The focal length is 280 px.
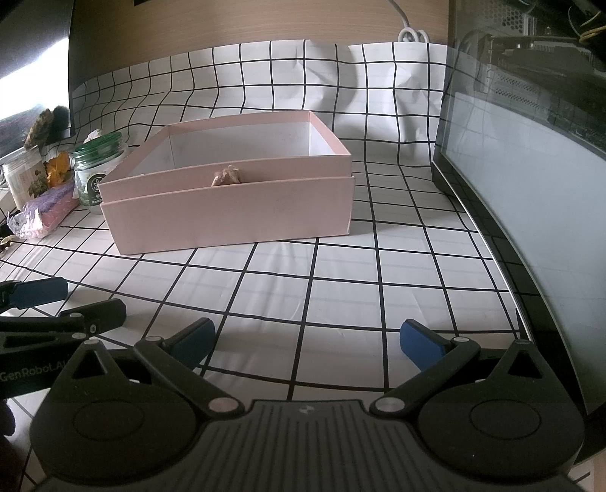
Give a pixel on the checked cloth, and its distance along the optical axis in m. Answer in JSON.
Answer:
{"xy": [303, 273], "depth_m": 0.189}

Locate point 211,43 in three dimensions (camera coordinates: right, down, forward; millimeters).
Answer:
(-147, -326, 315)

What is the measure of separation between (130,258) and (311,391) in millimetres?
177

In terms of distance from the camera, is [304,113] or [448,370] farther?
[304,113]

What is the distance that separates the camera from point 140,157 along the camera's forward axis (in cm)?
22.8

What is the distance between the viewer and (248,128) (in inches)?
12.85

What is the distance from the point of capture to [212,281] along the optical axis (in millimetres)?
181

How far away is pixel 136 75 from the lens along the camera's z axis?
34.9cm

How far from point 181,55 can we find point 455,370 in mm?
497

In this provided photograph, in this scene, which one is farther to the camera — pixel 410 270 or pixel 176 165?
pixel 176 165

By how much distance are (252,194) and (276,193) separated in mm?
16

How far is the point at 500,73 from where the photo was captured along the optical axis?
15.4 centimetres

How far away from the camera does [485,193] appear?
0.200 metres

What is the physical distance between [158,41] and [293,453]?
1.763 feet

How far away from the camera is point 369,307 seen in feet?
0.541

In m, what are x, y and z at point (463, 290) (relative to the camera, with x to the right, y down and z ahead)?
(0.108, 0.022, 0.175)

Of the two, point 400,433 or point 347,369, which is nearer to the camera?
point 400,433

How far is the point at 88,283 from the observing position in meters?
0.175
